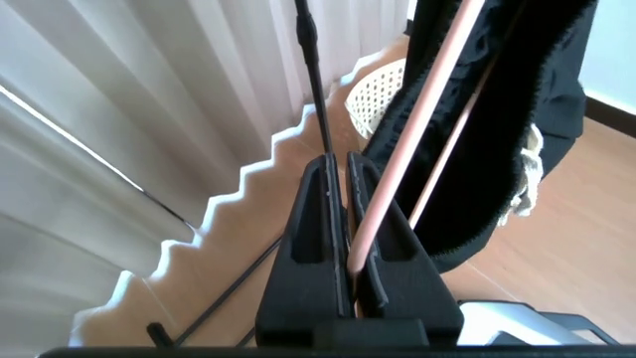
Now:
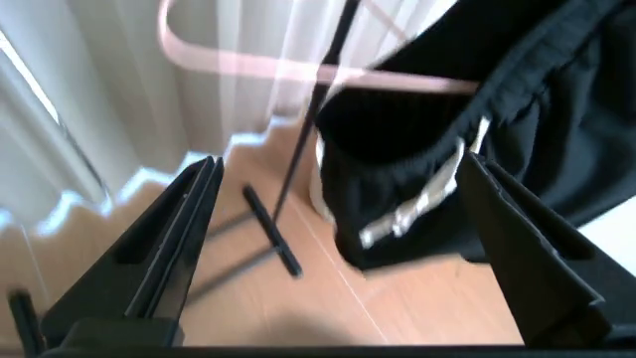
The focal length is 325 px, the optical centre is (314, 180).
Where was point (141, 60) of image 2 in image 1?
[163, 104]
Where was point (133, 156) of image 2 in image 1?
[201, 191]
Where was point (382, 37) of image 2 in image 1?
out of view
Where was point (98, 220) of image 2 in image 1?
[194, 251]
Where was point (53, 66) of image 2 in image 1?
[101, 139]
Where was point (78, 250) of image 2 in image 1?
[187, 282]
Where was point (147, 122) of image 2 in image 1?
[194, 156]
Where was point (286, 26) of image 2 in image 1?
[272, 14]
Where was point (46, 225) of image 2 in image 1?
[157, 270]
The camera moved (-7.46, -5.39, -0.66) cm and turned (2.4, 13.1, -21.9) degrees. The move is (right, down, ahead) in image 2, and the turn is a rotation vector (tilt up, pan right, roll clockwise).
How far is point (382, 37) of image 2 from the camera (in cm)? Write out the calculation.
In image 1: out of view, so can't triangulate
Depth by eye ≈ 140.6 cm
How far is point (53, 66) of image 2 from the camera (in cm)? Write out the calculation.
In image 1: (101, 139)
Lens distortion: small
Without the rotation = (101, 139) rotated by (-2.4, -13.1, 21.9) degrees = (16, 40)
Disparity in x = 16 - 53 = -37 px
Pixels from centre = 16 - 314 = -298 px
Depth = (focal length · move right - pixels from centre · move ahead) / disparity = (325 · (-7.46) - (-298) · (-0.66)) / (-37) = (-2424.5 - 196.68) / (-37) = -2621.18 / (-37) = 70.8 cm
